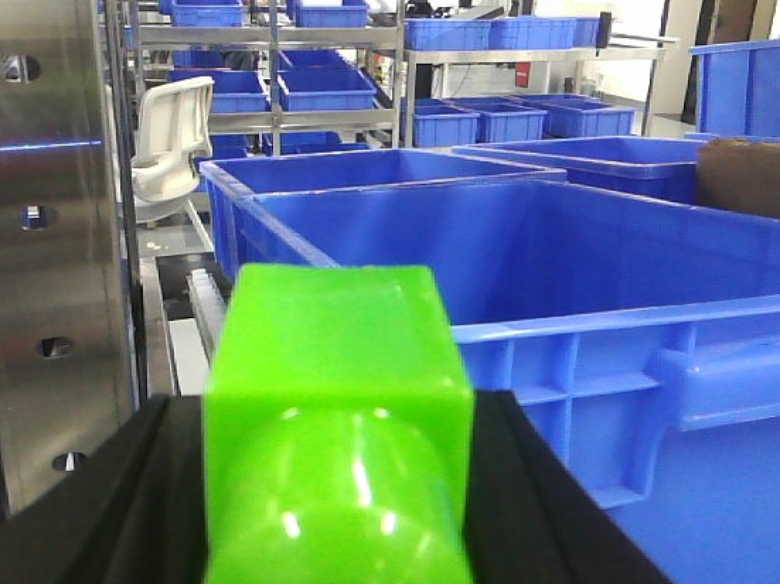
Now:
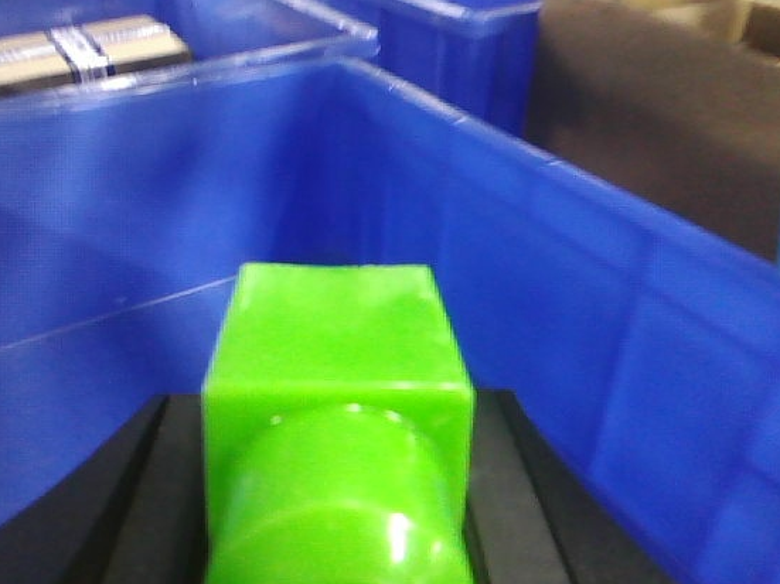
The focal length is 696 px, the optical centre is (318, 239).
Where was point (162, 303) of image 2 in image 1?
hidden
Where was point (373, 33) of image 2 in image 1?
[561, 170]
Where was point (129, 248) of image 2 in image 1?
hidden
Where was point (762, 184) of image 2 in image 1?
out of view
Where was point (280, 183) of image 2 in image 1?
[493, 267]
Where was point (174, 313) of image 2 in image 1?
hidden
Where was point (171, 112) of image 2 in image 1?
[425, 201]
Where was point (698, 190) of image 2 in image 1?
out of view
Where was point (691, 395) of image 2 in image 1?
out of view
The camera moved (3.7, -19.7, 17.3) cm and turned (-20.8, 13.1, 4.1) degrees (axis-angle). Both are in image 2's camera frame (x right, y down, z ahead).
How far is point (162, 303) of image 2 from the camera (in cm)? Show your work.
Match in image 1: hidden, so can't triangulate
Depth ≈ 50.9 cm
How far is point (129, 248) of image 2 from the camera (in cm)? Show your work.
Match in image 1: hidden, so can't triangulate
Depth ≈ 48.4 cm
